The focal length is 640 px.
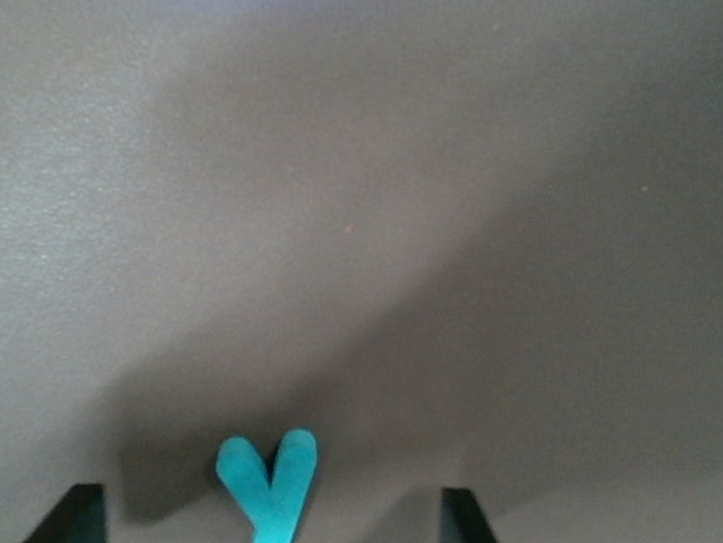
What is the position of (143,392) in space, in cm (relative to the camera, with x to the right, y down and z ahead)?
(-5.2, 2.9, 15.0)

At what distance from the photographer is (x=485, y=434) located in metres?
0.16

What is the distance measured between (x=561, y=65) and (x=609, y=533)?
116 millimetres

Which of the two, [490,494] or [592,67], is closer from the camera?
[592,67]

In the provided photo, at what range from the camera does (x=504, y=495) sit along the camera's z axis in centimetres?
16.2

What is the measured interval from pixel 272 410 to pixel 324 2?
0.09m

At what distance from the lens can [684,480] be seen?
0.540 ft

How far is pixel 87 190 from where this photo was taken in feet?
0.46

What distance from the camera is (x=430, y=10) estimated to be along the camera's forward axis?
0.447 ft

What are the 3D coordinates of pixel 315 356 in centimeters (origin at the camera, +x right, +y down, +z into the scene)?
(-1.1, 2.0, 15.1)

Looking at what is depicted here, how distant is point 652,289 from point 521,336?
0.03 meters

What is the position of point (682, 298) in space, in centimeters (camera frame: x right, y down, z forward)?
(7.5, 0.6, 15.4)

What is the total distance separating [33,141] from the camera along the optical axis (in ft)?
0.45

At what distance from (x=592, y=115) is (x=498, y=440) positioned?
7.9cm

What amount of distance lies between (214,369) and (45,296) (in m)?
0.04

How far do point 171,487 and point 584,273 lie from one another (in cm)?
11.2

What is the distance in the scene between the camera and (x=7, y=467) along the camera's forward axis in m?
0.15

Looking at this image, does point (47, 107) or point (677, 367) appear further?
point (677, 367)

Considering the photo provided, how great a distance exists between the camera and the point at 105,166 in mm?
138

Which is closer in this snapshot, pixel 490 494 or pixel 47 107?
pixel 47 107

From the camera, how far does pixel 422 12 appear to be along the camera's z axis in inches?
5.36
